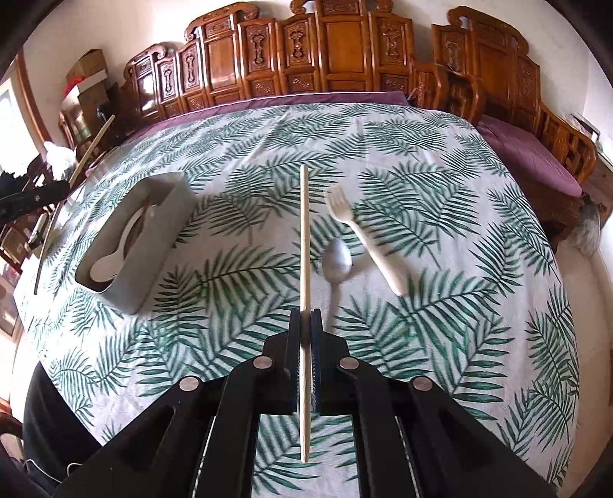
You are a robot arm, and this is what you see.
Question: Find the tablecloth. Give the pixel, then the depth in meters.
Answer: <441, 307>, 0.19 metres

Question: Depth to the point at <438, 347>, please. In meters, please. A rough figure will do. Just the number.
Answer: 0.17

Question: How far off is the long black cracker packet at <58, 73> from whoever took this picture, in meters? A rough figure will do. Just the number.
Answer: not found

